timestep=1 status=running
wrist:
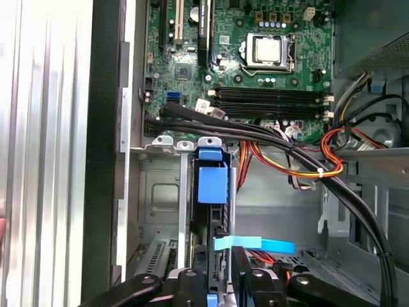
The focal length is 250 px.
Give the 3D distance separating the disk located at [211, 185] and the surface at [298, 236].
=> 0.221 meters
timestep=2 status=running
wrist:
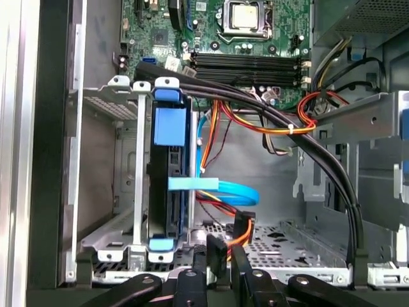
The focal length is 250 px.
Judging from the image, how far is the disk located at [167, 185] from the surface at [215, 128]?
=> 0.112 meters
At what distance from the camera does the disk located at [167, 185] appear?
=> 0.169 meters
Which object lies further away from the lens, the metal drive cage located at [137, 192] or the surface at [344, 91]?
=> the surface at [344, 91]
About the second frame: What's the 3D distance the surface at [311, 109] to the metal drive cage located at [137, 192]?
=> 0.241 meters
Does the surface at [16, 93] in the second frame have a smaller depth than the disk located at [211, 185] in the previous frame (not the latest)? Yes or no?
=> no
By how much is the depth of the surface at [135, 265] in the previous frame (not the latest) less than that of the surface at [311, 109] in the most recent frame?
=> 0.051 meters
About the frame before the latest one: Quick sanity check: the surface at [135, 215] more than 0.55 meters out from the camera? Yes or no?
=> no
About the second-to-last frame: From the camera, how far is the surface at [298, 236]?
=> 0.343 meters
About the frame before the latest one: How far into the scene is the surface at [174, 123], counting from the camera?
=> 0.264 meters
